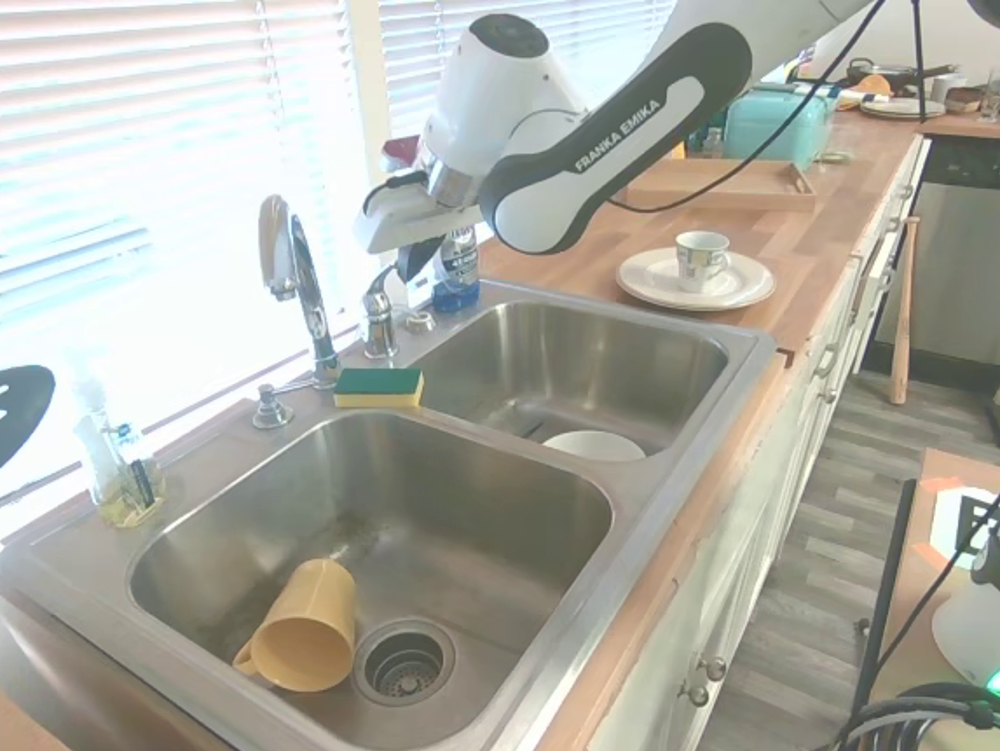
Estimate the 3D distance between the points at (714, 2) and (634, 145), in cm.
10.9
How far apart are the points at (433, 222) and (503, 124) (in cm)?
16.0
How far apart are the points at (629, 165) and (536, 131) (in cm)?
10.8
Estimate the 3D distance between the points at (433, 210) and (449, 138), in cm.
10.3
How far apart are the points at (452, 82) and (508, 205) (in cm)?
13.0
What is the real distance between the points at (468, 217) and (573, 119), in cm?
20.6
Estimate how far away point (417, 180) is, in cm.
70.8
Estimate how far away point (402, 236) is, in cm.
75.8
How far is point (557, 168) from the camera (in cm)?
57.4
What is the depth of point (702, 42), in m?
0.494
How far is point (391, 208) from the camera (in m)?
0.701
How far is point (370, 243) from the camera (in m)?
0.733
